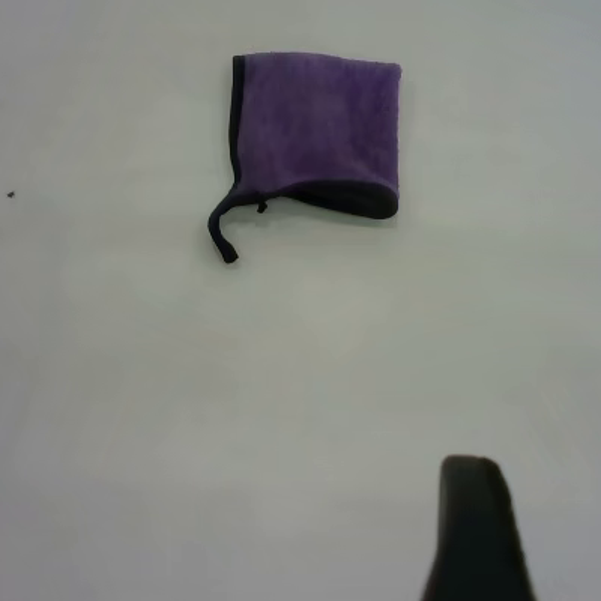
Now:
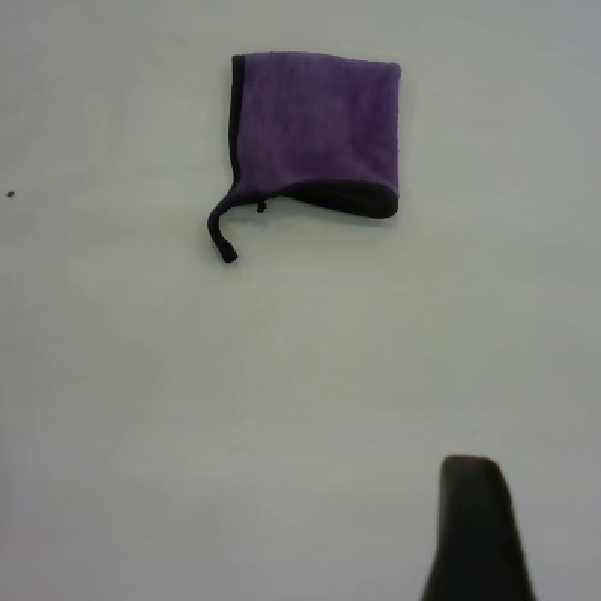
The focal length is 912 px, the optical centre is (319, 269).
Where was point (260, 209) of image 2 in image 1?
[261, 209]
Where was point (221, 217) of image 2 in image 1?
[222, 217]
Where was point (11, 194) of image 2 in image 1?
[12, 195]
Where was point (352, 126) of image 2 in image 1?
[352, 127]
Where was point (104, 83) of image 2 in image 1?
[104, 83]
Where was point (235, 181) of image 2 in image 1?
[235, 181]
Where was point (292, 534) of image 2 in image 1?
[293, 533]
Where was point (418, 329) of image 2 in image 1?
[418, 330]
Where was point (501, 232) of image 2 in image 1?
[500, 232]
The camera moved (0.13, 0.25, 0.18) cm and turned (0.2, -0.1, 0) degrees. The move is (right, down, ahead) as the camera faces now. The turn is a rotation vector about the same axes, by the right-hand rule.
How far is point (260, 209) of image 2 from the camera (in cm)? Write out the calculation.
In image 1: (261, 209)
Lens distortion: small
Corrected for the turn = (261, 209) rotated by (-0.2, 0.1, 0) degrees = (263, 212)
Disparity in x = 263 - 260 = 3 px, too small to triangulate
Depth by eye ≈ 56.4 cm
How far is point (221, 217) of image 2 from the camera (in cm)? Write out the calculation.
In image 1: (222, 217)
Lens distortion: small
Corrected for the turn = (222, 217) rotated by (-0.2, 0.1, 0) degrees = (224, 220)
Disparity in x = 224 - 221 = 3 px, too small to triangulate
Depth by eye ≈ 56.0 cm
